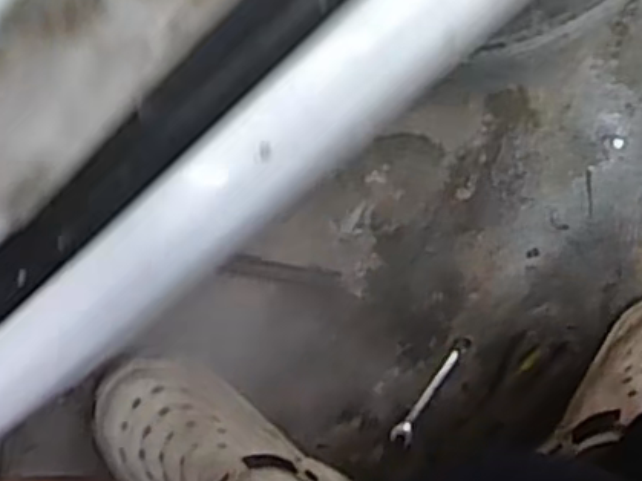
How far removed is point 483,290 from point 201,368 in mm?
277

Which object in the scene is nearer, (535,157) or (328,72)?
(328,72)

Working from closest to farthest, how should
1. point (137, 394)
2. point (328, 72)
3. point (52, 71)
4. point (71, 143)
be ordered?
point (52, 71)
point (71, 143)
point (328, 72)
point (137, 394)

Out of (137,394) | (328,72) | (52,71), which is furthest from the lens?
(137,394)

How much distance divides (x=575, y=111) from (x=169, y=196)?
529 millimetres

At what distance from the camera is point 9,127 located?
0.948 ft

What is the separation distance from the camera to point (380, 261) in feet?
2.877

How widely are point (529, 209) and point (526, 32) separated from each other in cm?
22.1

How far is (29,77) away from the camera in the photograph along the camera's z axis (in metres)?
0.278

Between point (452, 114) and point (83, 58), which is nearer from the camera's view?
point (83, 58)

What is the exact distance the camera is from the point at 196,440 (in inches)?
31.25

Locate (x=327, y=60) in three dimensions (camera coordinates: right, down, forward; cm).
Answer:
(0.3, -9.1, 46.0)

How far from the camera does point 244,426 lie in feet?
2.631

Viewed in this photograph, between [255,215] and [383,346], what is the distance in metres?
0.394

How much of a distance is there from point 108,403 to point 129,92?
1.778 ft

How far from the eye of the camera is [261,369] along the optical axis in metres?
0.864

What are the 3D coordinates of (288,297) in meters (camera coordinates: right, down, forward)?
(-0.030, 0.055, 0.869)

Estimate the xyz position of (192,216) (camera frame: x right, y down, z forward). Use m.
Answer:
(-0.067, -0.012, 0.489)

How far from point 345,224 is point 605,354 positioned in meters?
0.282

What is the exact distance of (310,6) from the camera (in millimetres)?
412

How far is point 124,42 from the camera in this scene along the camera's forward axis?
298 mm

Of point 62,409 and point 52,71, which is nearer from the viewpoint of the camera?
point 52,71

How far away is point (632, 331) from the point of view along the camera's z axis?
33.09 inches
